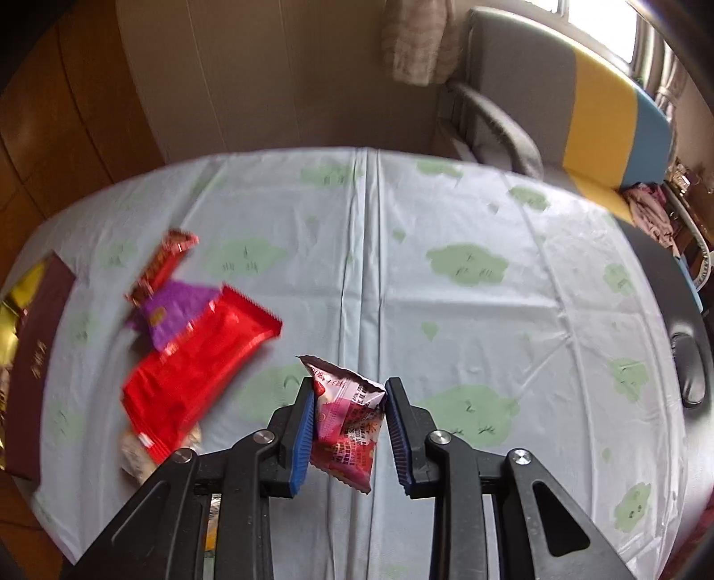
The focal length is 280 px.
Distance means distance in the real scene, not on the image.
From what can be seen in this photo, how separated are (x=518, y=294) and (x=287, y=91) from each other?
1190 millimetres

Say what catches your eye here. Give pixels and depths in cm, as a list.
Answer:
- tablecloth (446, 312): 18.2 cm
- pink snack packet (346, 428): 10.9 cm

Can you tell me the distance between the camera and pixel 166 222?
24.5 cm

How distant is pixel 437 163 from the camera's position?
0.928 ft

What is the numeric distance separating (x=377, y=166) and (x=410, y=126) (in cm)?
96.2

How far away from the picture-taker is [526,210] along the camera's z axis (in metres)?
0.243

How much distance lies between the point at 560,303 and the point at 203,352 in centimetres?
27.0

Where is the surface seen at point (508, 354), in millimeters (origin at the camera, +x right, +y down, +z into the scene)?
(108, 29, 165)

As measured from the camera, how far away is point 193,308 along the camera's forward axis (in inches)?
6.12

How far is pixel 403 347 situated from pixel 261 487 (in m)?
0.126

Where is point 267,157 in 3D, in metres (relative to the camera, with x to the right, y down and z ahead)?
(-0.106, -0.195, 0.297)

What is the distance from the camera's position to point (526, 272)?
20.0cm

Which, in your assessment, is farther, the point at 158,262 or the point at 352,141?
the point at 352,141

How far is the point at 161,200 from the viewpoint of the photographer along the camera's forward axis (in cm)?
27.1

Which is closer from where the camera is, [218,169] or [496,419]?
[496,419]

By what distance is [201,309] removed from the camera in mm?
159

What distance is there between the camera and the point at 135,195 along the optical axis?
0.960 feet

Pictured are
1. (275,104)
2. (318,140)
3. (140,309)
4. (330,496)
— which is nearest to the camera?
(330,496)
